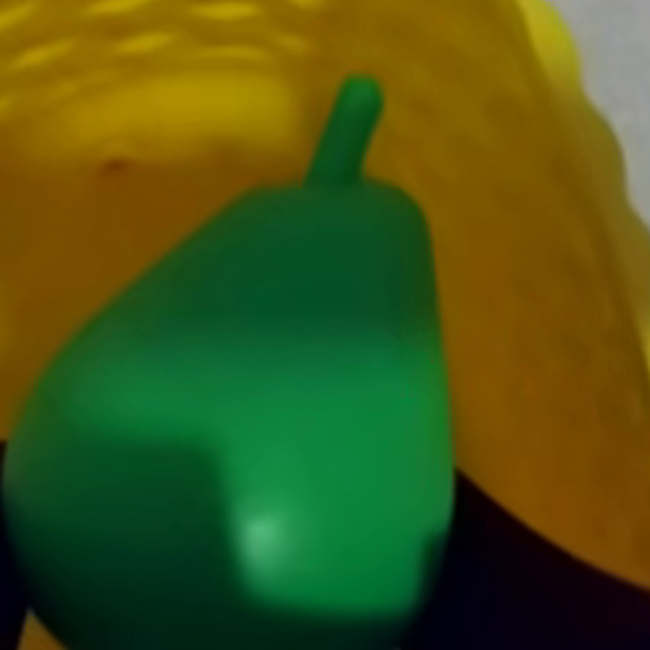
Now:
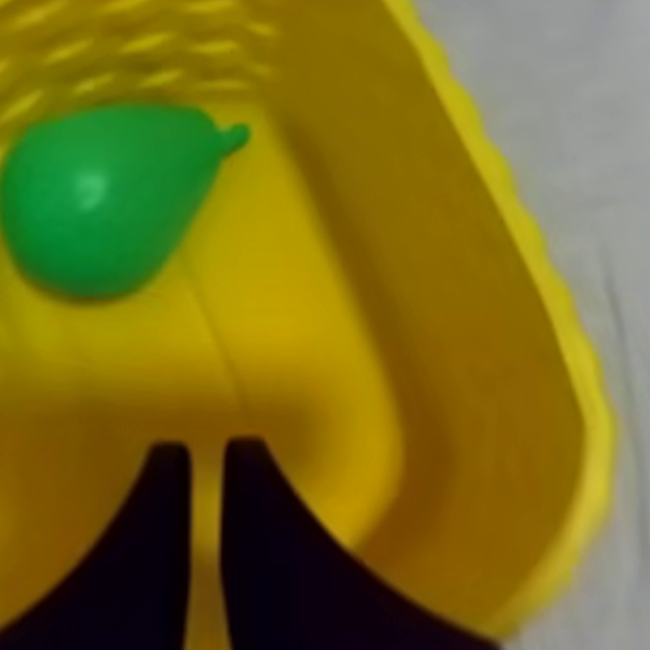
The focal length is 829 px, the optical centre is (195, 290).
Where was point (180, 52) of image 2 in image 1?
[170, 14]
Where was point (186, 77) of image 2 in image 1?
[176, 44]
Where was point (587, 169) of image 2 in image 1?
out of view
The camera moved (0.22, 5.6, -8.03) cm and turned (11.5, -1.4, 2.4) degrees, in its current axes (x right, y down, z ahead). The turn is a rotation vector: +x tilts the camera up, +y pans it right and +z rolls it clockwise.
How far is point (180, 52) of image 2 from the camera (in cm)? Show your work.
Match in image 1: (170, 14)
Lens distortion: too large to triangulate
Depth by eye: about 27.6 cm
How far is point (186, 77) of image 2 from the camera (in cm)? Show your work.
Match in image 1: (176, 44)
Lens distortion: too large to triangulate
Depth by eye: about 29.0 cm
